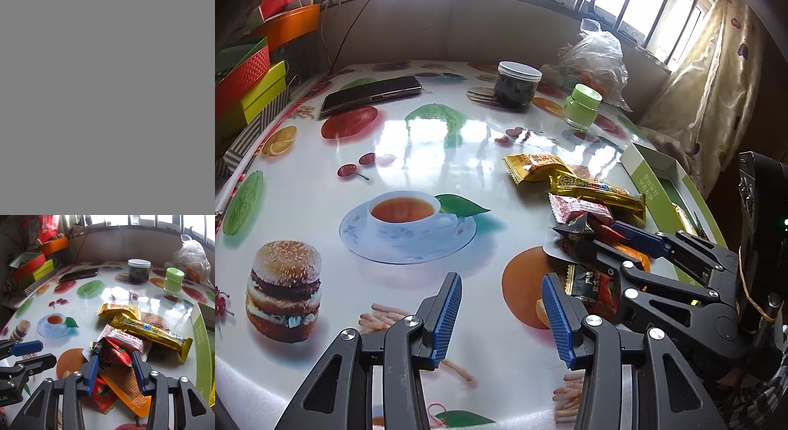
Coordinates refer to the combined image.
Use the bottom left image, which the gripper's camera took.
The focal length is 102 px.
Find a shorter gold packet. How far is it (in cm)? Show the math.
Position in the image: (118, 311)
Opposite edges: (99, 309), (140, 313)
Apparent size = sqrt((140 - 99)^2 + (313 - 309)^2) = 41 px
Physical size: about 7.5 cm
Depth = focal length * physical size / apparent size = 102 * 7.5 / 41 = 18.7 cm
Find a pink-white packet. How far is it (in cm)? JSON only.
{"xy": [128, 337], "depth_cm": 13.4}
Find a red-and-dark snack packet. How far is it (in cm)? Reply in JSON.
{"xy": [115, 355], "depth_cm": 11.2}
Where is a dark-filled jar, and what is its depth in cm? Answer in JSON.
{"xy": [138, 270], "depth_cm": 25.7}
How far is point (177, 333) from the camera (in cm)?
15.5
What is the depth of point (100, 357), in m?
0.116
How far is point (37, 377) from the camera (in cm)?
11.5
